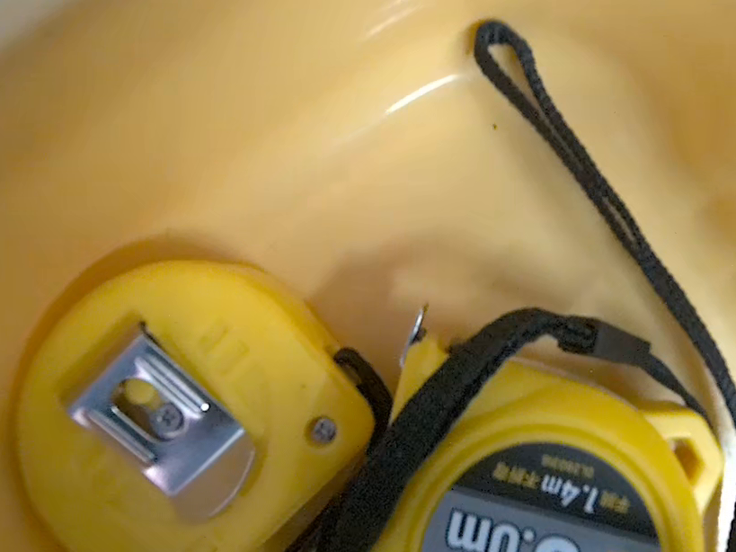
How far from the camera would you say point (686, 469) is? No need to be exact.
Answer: 11 centimeters
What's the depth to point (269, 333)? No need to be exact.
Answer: 11 centimeters
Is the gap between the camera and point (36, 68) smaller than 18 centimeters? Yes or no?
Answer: yes
